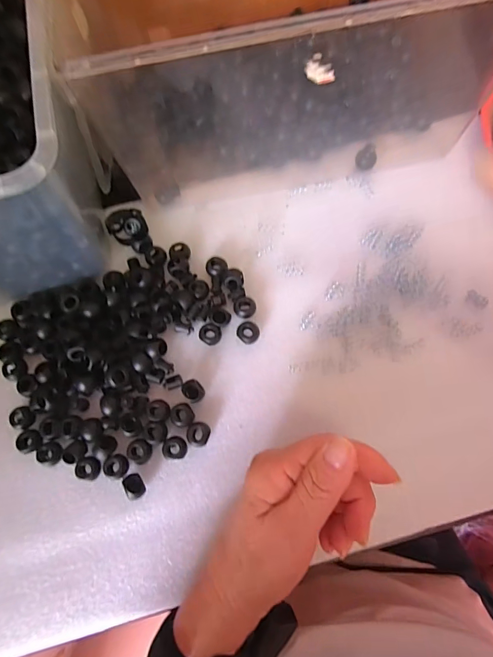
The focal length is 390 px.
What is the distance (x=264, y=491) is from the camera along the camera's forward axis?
0.214m

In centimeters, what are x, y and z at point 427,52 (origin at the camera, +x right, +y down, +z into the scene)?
(16.7, -25.5, 36.4)

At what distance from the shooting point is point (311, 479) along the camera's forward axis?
8.12 inches

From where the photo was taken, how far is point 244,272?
0.326 metres

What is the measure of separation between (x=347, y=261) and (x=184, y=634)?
27.5 cm

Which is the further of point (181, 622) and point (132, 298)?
point (132, 298)

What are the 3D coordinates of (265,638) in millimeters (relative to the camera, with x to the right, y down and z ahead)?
(12, 197, 247)

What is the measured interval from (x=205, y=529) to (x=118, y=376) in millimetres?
125

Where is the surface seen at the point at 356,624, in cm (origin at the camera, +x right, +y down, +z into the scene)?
(9.0, 24.1, 31.6)

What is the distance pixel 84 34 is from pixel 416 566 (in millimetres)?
566

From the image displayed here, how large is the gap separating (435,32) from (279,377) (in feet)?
1.150

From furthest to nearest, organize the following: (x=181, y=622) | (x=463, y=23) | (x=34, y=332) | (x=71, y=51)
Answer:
(x=463, y=23)
(x=34, y=332)
(x=71, y=51)
(x=181, y=622)

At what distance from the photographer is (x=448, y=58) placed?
1.174ft

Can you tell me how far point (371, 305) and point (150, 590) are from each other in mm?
260

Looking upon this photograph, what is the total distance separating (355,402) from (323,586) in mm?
208

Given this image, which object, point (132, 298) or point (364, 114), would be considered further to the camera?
point (364, 114)

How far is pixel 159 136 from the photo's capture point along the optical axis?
368mm

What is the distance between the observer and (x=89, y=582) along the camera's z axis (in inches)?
10.56

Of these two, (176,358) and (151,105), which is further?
(151,105)

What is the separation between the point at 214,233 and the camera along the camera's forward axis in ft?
1.120

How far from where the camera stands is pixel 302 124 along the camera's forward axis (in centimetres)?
35.3

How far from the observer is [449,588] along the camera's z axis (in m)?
0.388

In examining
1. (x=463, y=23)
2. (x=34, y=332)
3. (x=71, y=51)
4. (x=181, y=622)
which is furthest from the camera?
(x=463, y=23)
